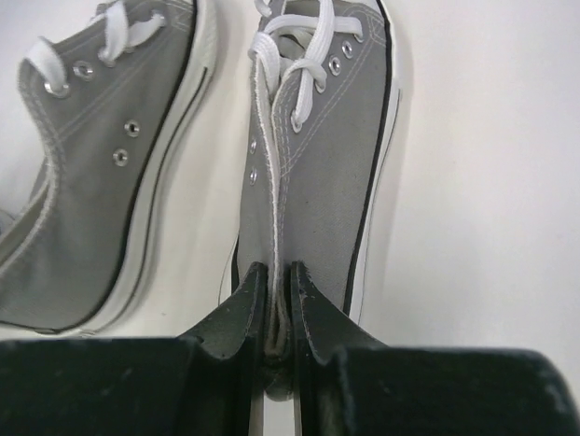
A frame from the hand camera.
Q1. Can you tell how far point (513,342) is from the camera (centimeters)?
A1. 16.4 cm

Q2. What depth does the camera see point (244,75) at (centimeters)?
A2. 24.7 cm

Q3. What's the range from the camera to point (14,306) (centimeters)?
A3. 13.9 cm

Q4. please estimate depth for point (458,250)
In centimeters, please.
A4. 18.3 cm

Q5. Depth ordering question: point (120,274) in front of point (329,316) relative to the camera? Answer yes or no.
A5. no

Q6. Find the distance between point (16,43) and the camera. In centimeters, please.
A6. 29.6 cm

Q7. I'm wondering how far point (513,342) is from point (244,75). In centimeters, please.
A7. 21.9 cm

